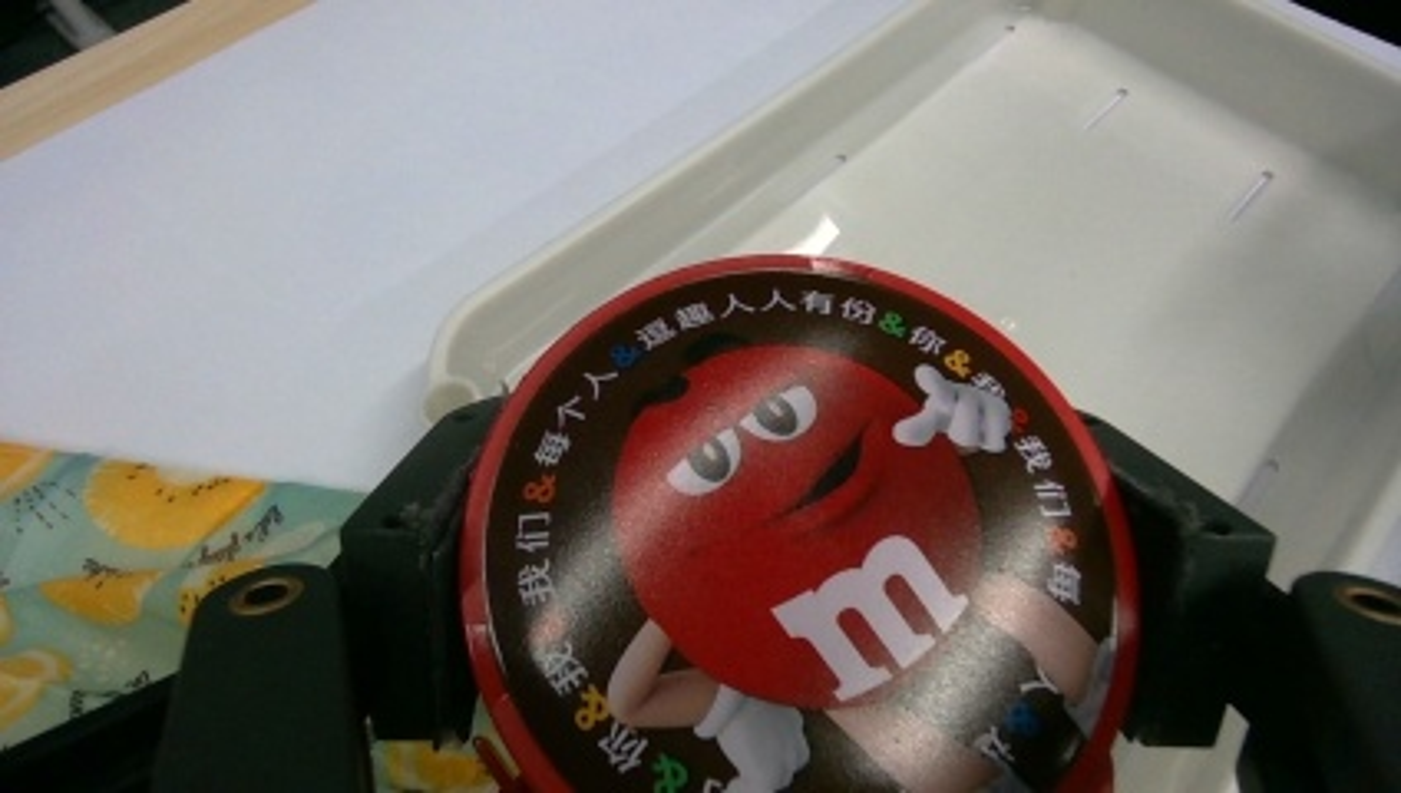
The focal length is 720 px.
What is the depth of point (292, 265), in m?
0.245
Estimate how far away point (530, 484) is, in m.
0.072
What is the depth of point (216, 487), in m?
0.198
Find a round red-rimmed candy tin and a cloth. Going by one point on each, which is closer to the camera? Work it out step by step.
Round red-rimmed candy tin: at (801, 596), depth: about 6.9 cm
Cloth: at (130, 536), depth: about 18.8 cm
Compare the depths: 6.9 < 18.8
Answer: round red-rimmed candy tin
